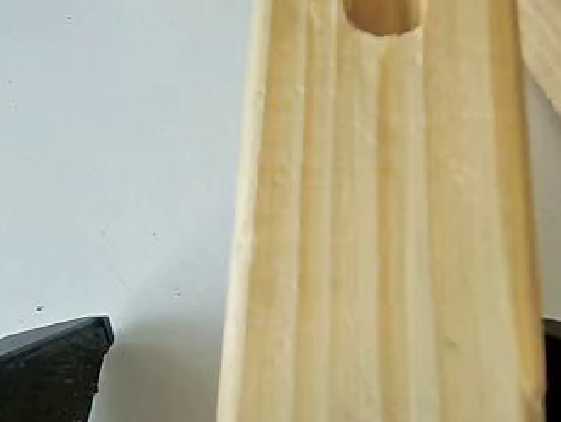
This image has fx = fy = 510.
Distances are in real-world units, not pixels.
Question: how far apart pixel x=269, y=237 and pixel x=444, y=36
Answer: 42mm

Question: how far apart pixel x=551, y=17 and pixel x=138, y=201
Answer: 108mm

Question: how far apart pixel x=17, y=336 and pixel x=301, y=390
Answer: 47mm

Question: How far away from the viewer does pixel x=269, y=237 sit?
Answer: 73mm

